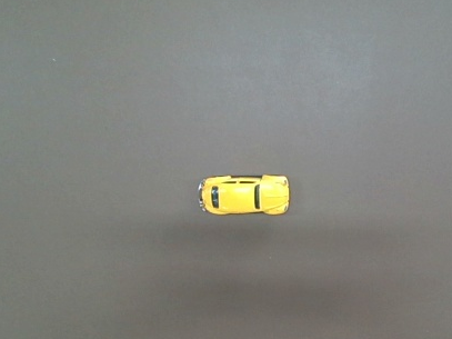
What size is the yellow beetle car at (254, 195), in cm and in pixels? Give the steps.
Actual size ≈ 10.8 cm
Opposite edges: (199, 195), (289, 195)
Size in the image = 289 - 199 = 90 px
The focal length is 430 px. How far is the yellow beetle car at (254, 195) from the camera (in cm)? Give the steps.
Distance from the camera = focal length · actual size / size in the image = 430 · 10.8 / 90 = 51.6 cm
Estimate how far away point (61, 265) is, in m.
0.56
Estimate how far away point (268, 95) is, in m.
0.52
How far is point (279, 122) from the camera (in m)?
0.52
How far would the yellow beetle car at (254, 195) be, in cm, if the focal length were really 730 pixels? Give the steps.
Distance from the camera = focal length · actual size / size in the image = 730 · 10.8 / 90 = 87.6 cm
